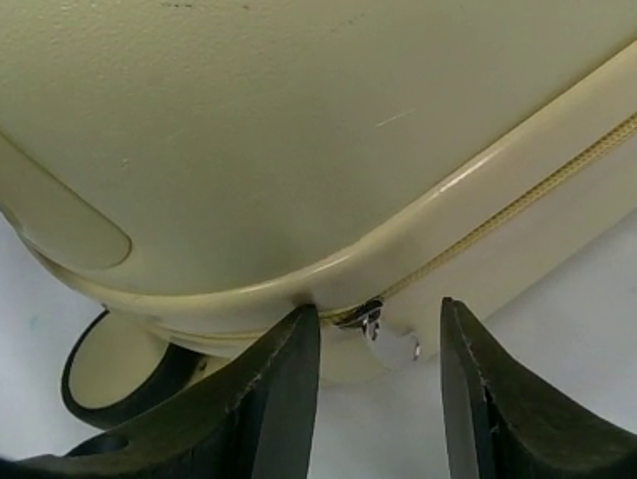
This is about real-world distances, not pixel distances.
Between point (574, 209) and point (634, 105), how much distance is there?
36 mm

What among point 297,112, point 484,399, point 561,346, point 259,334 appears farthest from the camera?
point 561,346

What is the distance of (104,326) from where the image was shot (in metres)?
0.281

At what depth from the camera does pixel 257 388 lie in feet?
0.317

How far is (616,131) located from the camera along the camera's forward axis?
0.152 meters

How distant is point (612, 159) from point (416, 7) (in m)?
0.078

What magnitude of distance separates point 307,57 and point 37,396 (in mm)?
260

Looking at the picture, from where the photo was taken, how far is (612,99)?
13.9 cm

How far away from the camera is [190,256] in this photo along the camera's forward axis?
0.462ft

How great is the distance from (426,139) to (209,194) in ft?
0.141

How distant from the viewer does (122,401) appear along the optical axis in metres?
0.243

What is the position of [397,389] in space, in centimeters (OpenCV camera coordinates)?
(3.1, 5.9, 25.8)

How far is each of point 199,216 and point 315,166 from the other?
25 mm

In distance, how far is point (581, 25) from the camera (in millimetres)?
124

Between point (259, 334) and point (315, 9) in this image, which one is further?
point (259, 334)

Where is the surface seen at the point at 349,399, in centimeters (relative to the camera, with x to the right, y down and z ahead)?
(1.3, 6.4, 26.4)

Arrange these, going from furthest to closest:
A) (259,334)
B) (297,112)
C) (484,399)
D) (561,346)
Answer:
(561,346) > (259,334) > (297,112) > (484,399)

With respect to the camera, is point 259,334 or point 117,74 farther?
point 259,334

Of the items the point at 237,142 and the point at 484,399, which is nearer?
the point at 484,399

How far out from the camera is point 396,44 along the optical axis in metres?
0.113

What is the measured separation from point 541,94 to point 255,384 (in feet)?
0.267

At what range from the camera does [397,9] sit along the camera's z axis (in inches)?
4.31

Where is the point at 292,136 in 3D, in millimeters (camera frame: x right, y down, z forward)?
(-4, -19, 121)
